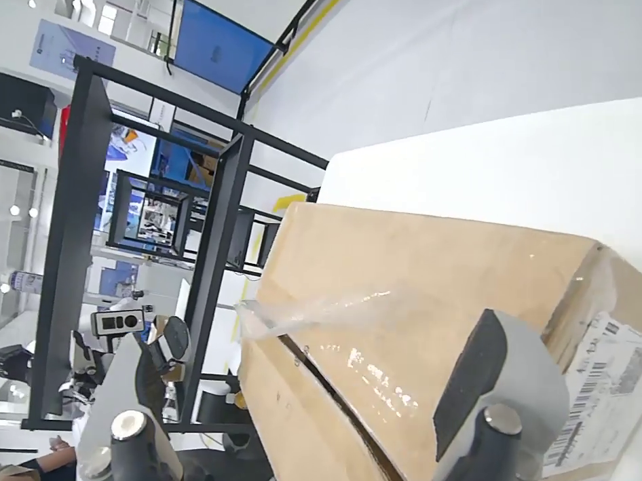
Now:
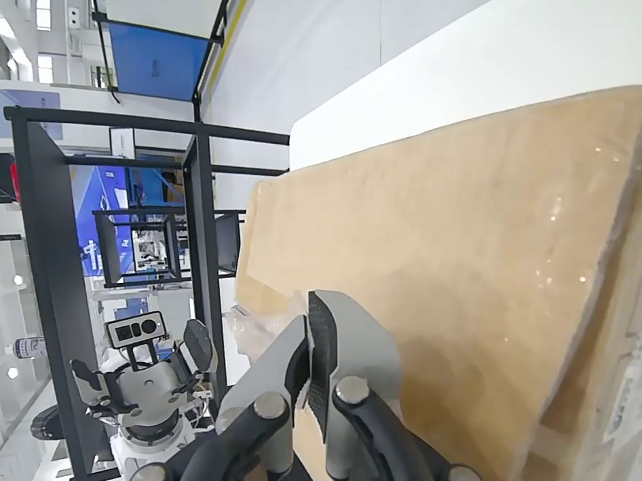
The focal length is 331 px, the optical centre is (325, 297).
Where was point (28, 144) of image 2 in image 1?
[86, 96]
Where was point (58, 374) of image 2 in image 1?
[43, 318]
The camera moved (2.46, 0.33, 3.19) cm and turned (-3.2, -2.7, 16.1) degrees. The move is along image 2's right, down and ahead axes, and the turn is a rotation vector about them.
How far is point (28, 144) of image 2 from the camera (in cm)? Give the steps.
Match in image 1: (86, 96)
Lens distortion: too large to triangulate
Estimated depth ~ 54.5 cm
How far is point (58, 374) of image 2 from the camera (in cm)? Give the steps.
Match in image 1: (43, 318)
Lens distortion: too large to triangulate
Estimated depth ~ 64.9 cm
